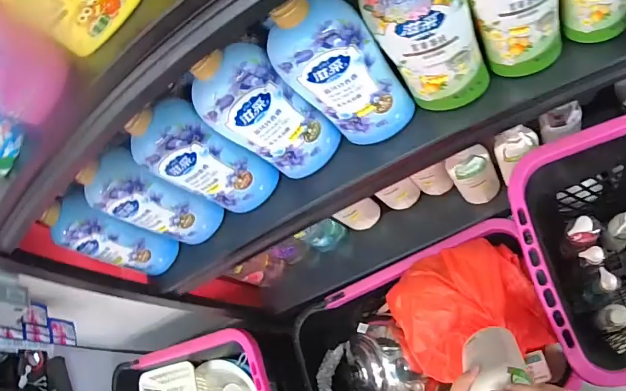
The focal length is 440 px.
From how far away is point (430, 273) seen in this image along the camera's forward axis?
30.55 inches

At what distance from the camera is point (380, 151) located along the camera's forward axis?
0.58 m

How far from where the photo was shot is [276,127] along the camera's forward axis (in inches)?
20.01

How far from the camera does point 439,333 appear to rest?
72.4 cm

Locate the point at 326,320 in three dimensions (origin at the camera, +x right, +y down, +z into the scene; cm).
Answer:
(2.3, 26.9, 93.8)

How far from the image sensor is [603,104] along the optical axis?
713mm

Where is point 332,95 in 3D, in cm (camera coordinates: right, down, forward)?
(1.8, -10.7, 46.8)

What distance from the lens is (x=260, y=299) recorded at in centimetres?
89.3

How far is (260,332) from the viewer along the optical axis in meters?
0.95

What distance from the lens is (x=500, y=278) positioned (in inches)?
27.45

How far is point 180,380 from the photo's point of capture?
3.411 ft

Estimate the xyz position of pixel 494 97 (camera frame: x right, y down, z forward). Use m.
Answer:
(0.226, -0.130, 0.518)

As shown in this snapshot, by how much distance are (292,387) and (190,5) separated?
787mm
